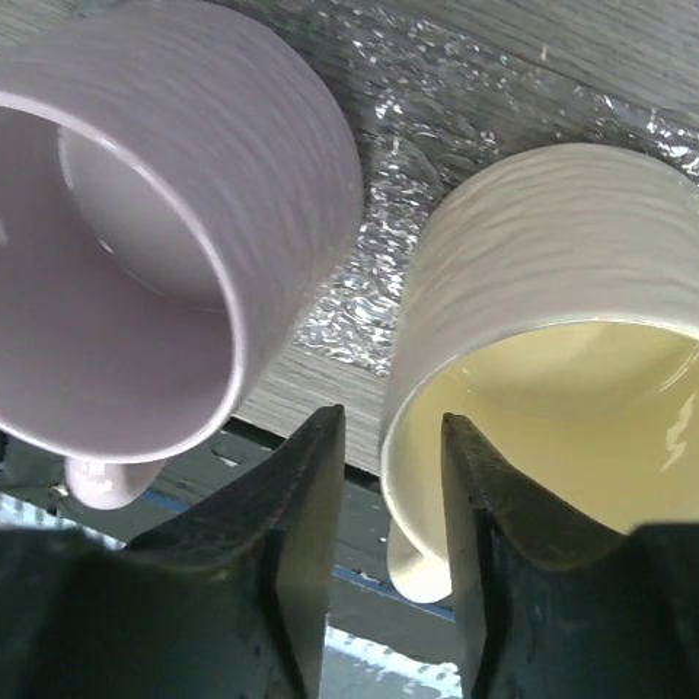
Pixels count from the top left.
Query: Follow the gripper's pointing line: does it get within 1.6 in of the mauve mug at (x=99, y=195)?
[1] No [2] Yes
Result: 1
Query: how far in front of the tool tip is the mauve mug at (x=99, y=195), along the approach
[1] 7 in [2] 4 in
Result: 2
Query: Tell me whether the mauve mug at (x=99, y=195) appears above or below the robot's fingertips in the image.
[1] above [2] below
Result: 1
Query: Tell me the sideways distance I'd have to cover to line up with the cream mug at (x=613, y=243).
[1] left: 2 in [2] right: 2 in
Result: 2
